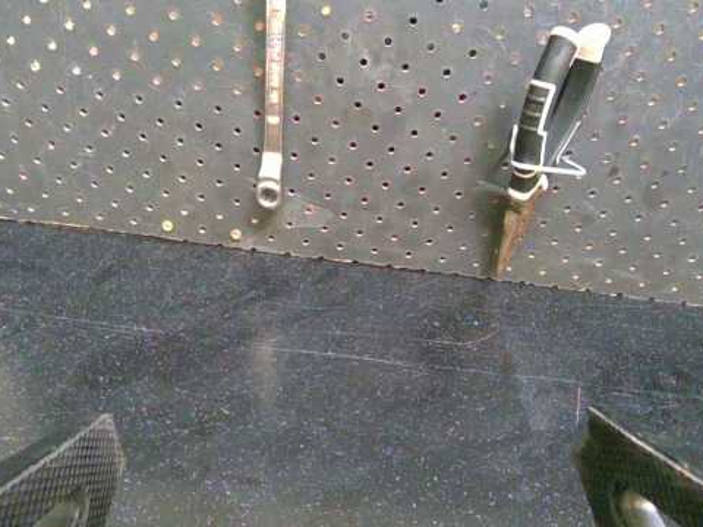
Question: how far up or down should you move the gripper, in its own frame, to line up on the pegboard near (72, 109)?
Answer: 0.027 metres up

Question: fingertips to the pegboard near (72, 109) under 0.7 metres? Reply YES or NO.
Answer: YES

